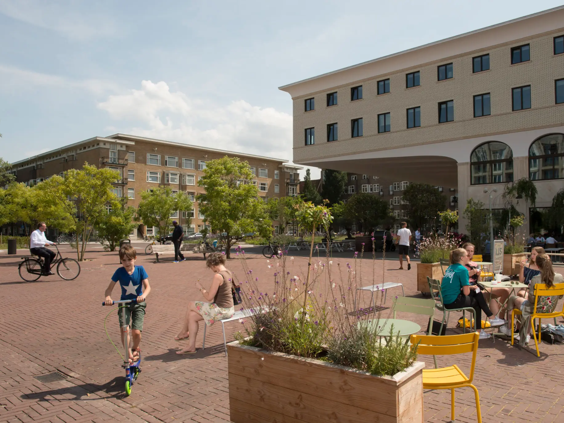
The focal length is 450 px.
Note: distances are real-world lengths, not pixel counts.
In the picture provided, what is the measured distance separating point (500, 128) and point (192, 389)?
2767 centimetres

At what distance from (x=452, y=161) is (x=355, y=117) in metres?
8.22

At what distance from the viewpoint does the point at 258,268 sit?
19.5 metres

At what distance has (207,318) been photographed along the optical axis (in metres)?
6.24

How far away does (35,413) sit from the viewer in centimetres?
444

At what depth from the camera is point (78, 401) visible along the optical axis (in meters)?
4.73

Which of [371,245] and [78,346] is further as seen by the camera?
[371,245]

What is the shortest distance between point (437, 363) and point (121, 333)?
3838 mm

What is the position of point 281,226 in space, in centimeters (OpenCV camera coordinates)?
(-4, 198, 5810)

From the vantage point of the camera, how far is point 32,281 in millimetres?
14594

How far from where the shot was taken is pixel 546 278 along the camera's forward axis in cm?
639

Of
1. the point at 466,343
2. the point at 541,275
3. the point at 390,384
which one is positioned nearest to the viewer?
the point at 390,384

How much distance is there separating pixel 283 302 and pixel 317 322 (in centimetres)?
41

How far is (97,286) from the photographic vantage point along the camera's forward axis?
1349cm

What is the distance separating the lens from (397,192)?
250 feet

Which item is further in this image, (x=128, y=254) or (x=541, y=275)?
(x=541, y=275)

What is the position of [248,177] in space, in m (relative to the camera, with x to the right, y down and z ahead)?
(-1.94, -1.94, 25.69)

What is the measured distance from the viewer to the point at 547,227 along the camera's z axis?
85.3ft

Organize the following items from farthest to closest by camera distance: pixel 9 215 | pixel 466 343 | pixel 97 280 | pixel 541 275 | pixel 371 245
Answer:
pixel 9 215 → pixel 371 245 → pixel 97 280 → pixel 541 275 → pixel 466 343

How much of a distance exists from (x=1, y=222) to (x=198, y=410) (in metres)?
50.9

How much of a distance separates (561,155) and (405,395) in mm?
27759

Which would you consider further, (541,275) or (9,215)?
(9,215)

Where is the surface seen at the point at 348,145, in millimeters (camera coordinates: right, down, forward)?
(4958, -4945, 33395)
